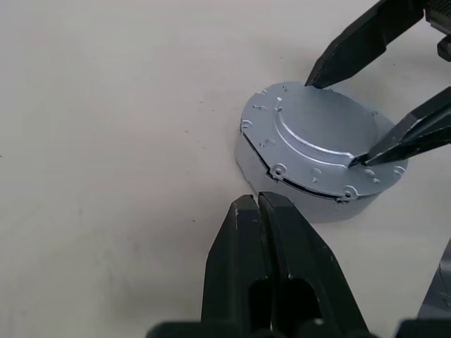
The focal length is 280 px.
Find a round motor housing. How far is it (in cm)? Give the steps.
Location: (303, 135)
Endpoints: (242, 116), (386, 188)
Size in pixels = sqrt((386 - 242)^2 + (188 - 116)^2) = 161 px
Physical size: about 8.0 cm
Distance = focal length * physical size / size in pixels = 280 * 8.0 / 161 = 13.9 cm
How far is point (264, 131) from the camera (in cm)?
14.5
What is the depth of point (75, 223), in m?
0.143
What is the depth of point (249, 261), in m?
0.063
